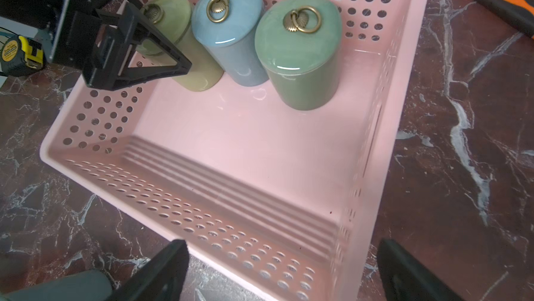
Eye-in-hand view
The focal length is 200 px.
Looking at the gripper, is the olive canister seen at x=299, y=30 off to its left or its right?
Right, as far as I can tell.
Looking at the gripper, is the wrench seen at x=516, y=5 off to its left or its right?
Right, as far as I can tell.
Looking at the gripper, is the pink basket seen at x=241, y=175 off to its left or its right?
Left, as far as I can tell.
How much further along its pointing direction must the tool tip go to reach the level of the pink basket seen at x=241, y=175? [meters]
Estimated 0.136 m.
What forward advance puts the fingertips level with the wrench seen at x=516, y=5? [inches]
Close to 7.3 in.
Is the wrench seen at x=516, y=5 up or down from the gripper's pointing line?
Move the gripper up.
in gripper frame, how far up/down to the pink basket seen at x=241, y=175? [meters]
Move the gripper 0.063 m down.
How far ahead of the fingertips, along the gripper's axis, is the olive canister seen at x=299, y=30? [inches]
Close to 4.8 in.
